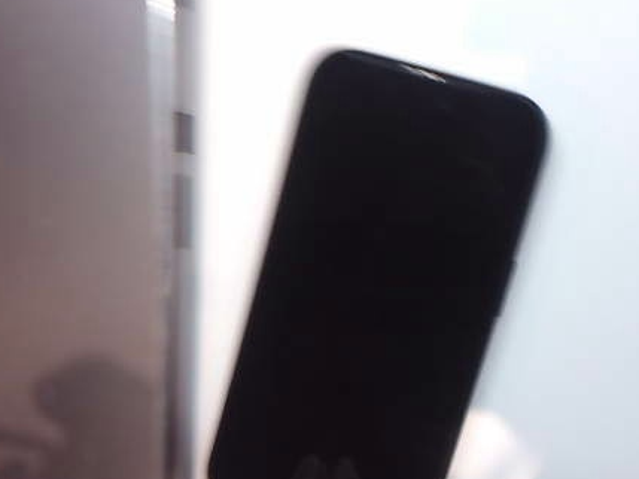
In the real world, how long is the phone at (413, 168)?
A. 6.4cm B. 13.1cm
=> B.
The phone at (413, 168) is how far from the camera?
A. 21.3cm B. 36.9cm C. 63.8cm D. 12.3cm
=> A.
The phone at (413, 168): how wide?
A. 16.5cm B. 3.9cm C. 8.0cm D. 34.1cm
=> C.
